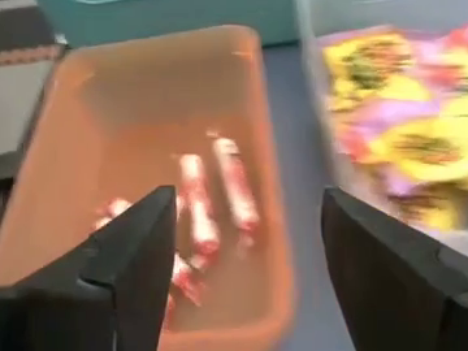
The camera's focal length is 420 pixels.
The pink-and-white candy stick at (226, 151) sits 15.7 centimeters from the gripper's fingertips.
In this image, the orange bin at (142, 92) sits on the gripper's left.
The orange bin lies ahead of the gripper tips, along the gripper axis, by 18.4 centimeters.
